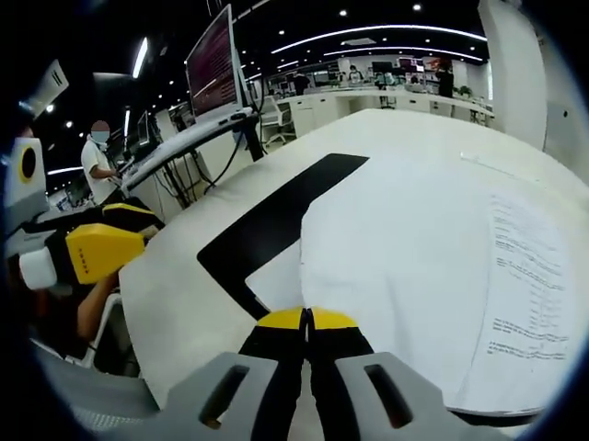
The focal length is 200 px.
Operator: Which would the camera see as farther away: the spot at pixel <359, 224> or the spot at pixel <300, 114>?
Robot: spot at pixel <300, 114>
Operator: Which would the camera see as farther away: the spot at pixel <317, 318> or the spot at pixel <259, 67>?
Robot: spot at pixel <259, 67>
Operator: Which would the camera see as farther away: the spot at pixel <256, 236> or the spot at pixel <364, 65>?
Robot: spot at pixel <364, 65>
